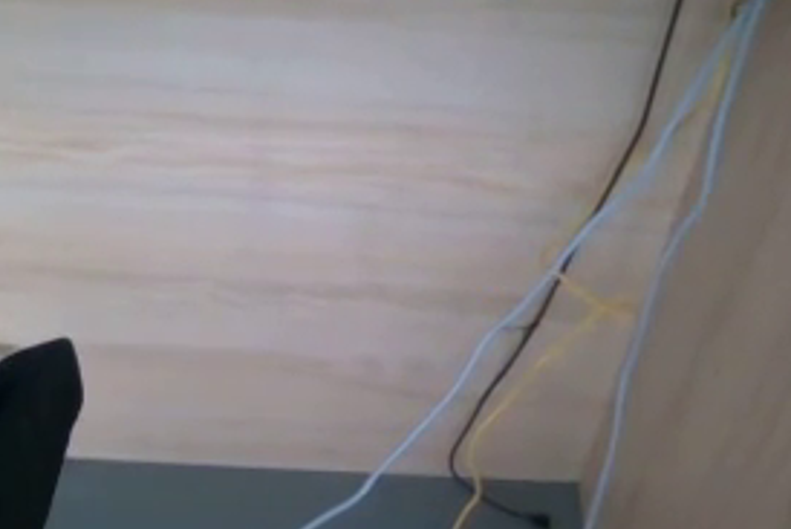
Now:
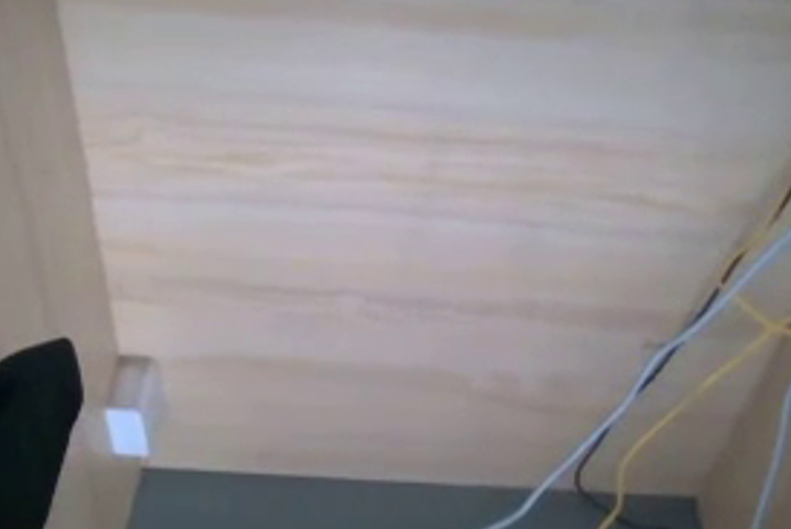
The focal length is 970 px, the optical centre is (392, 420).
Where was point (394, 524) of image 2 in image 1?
[269, 510]
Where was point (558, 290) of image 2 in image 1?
[405, 274]
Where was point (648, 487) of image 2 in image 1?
[524, 471]
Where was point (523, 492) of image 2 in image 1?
[403, 479]
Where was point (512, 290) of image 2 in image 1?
[359, 274]
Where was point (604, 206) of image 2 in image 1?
[437, 189]
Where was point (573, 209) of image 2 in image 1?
[406, 192]
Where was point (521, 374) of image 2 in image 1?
[382, 359]
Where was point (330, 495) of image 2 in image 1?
[209, 481]
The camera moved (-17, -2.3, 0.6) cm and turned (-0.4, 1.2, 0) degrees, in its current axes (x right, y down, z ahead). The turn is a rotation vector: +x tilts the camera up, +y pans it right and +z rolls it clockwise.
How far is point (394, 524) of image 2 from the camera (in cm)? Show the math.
Same point in image 1: (269, 510)
Lens distortion: small
Without the rotation = (269, 510) rotated by (0.4, -1.2, 0) degrees = (248, 503)
Shift in x = 248 - 394 = -146 px
Pixels from centre = 248 - 392 = -144 px
Depth = (focal length · move right - pixels from centre · move ahead) / shift = (970 · (-17) - (-144) · 0.6) / (-146) = (-16490 - (-86.4)) / (-146) = -16403.6 / (-146) = 112.4 cm
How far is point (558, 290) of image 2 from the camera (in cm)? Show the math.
Same point in image 1: (405, 274)
Lens distortion: small
Without the rotation = (405, 274) rotated by (0.4, -1.2, 0) degrees = (385, 267)
Shift in x = 385 - 558 = -173 px
Pixels from centre = 385 - 392 = -7 px
Depth = (focal length · move right - pixels from centre · move ahead) / shift = (970 · (-17) - (-7) · 0.6) / (-173) = (-16490 - (-4.2)) / (-173) = -16485.8 / (-173) = 95.3 cm
